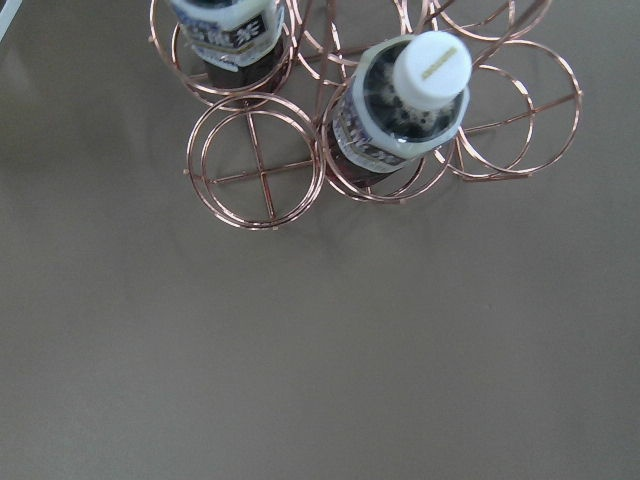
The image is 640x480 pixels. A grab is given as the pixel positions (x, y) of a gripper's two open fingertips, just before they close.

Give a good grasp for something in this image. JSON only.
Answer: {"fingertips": [[403, 2], [409, 164]]}

